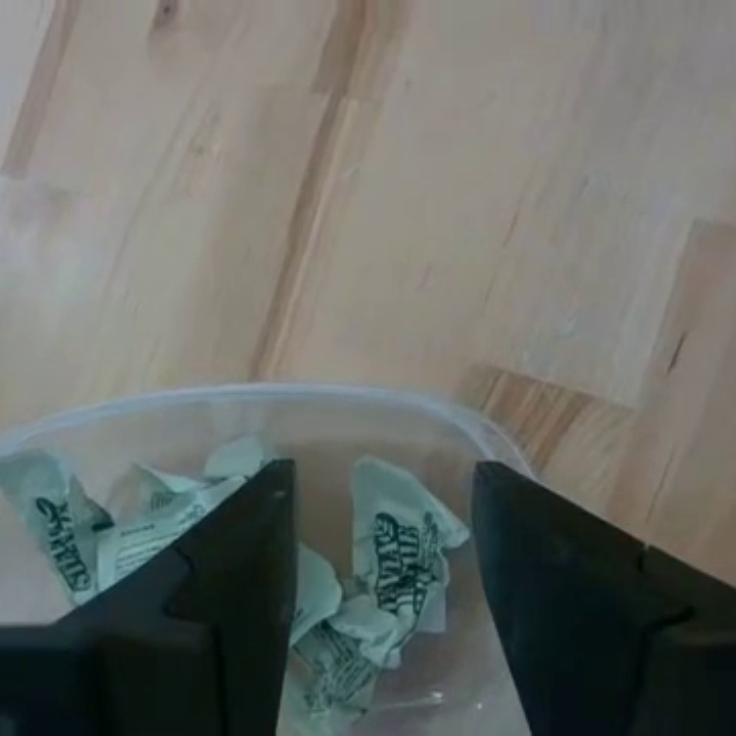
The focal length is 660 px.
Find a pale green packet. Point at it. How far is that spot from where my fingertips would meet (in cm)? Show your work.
Where the fingertips would meet: pixel (388, 490), depth: about 11.0 cm
Pale green packet: pixel (64, 520), depth: about 17.1 cm
Forward = object depth - fingertip depth = 17.1 - 11.0 = 6.1 cm
Right of the fingertips: about -7.8 cm
Down from the fingertips: about 1.9 cm
Total distance = sqrt(forward^2 + right^2 + down^2) = sqrt(6.1^2 + (-7.8)^2 + 1.9^2) = 10.1 cm
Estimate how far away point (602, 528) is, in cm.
8.0
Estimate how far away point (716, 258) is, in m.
0.157
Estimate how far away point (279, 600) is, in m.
0.085
